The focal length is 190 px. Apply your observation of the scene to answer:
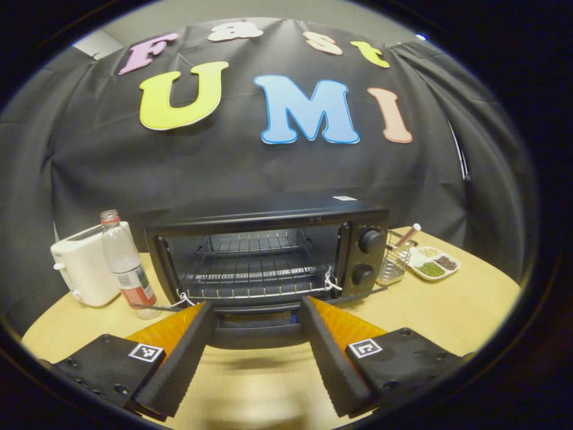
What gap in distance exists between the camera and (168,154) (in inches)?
19.19

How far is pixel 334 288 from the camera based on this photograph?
0.933ft

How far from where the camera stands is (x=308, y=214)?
24.2 cm

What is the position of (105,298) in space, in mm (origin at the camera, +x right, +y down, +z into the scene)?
(-382, 212, 233)

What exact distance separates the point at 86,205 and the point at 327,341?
2.771ft

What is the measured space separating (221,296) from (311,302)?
22.9 centimetres

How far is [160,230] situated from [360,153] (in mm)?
681

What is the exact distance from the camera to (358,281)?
10.53 inches

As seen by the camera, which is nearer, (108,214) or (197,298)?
(108,214)

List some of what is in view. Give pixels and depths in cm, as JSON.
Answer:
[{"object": "rack", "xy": [250, 269], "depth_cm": 38.9}]

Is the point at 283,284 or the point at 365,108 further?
the point at 365,108

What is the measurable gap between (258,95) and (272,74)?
0.14 m

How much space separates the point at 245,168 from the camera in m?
0.57

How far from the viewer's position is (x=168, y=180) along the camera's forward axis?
0.51 metres

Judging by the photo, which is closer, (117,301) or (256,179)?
(117,301)

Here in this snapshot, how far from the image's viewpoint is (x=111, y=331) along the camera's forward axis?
169 mm

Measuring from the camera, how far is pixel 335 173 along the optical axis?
637mm

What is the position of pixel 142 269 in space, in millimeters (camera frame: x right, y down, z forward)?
(-241, 108, 244)
